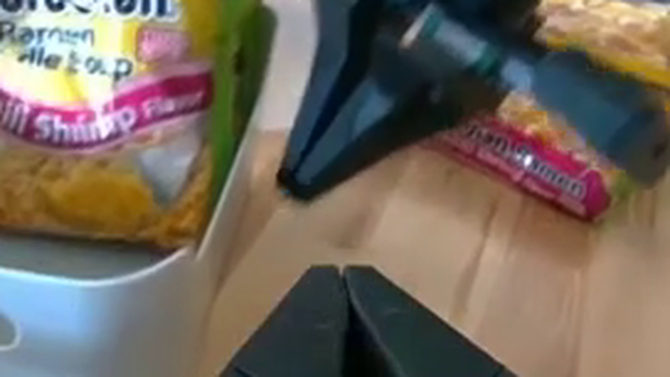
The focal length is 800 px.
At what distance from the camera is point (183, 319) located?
0.738 feet

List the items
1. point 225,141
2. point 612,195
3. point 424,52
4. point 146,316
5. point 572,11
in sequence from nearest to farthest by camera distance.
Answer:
point 146,316 → point 424,52 → point 225,141 → point 612,195 → point 572,11

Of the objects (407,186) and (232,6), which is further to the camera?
(407,186)

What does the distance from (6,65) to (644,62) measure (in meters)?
0.341

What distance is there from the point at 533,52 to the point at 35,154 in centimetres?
17.9

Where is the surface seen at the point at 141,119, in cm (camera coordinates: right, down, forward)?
(-6.9, -2.5, 28.0)

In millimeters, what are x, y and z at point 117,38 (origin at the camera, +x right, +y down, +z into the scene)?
(-76, -52, 271)

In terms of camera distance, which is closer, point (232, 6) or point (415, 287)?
point (232, 6)

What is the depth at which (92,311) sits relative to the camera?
0.197 metres

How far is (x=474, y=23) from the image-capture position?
0.834ft

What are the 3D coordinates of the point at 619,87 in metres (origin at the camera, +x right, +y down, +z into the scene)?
(0.077, -0.028, 0.223)

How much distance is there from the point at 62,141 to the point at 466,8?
0.491ft

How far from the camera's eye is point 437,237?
13.91 inches

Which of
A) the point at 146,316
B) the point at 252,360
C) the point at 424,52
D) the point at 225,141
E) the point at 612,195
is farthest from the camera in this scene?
the point at 612,195

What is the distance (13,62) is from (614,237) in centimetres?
26.5

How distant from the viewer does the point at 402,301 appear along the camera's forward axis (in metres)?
0.094

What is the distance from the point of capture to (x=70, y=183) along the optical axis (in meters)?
0.293

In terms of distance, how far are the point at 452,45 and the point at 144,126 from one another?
11.1 centimetres

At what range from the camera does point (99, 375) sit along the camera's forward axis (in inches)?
8.50

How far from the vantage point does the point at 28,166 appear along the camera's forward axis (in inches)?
11.53

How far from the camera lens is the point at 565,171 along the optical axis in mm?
367

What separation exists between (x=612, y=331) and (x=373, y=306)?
0.816 ft
